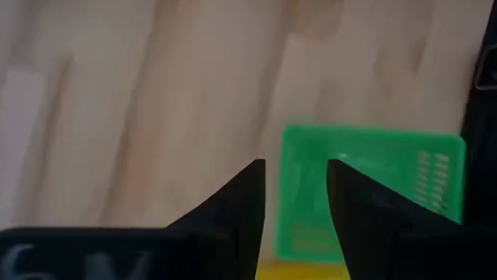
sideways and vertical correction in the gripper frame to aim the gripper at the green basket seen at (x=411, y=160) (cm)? Shift 11.9 cm right and 6.8 cm down.
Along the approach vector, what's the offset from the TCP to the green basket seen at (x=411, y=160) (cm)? About 14.3 cm, forward only.
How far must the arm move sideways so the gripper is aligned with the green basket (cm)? My estimate is 11.9 cm right.
